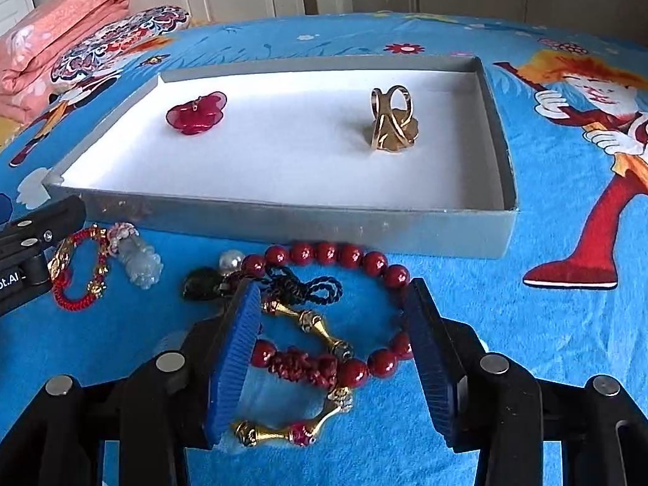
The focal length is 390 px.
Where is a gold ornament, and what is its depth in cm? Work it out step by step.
Position in the image: (393, 121)
Edge pixels: (373, 119), (415, 119)
Size in the image = 415 - 373 = 42 px
Actual size ~ 2.7 cm
Distance from the camera = focal length * actual size / size in the image = 390 * 2.7 / 42 = 25.1 cm
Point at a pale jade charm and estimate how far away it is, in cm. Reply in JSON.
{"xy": [141, 261], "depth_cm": 18.3}
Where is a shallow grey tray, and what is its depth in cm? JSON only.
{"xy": [304, 224], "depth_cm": 18.0}
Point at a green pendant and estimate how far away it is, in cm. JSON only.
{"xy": [197, 286], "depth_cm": 17.8}
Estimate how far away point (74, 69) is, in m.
0.69
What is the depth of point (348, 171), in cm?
23.2
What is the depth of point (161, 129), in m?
0.30
